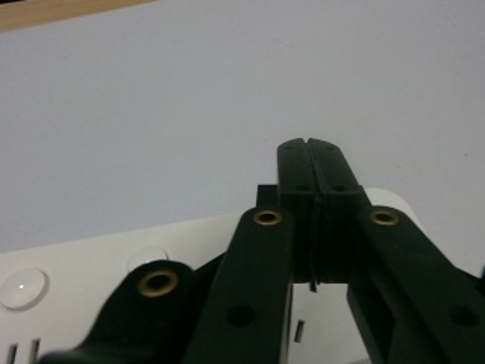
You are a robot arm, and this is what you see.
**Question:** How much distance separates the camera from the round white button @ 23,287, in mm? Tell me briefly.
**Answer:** About 114 mm from the camera.

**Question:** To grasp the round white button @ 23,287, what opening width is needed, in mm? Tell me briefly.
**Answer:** That'd be about 15 mm.

